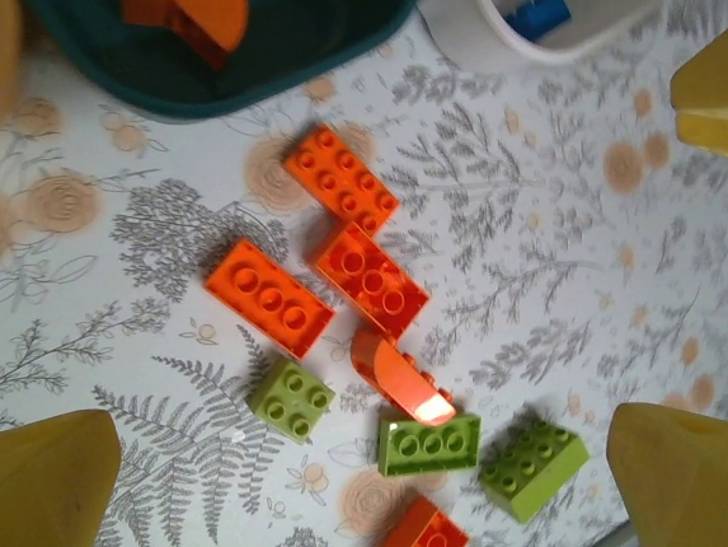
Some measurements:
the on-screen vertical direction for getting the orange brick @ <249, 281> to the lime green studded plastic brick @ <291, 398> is down
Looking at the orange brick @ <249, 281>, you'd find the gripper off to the right in this shot.
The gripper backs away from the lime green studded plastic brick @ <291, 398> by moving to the right.
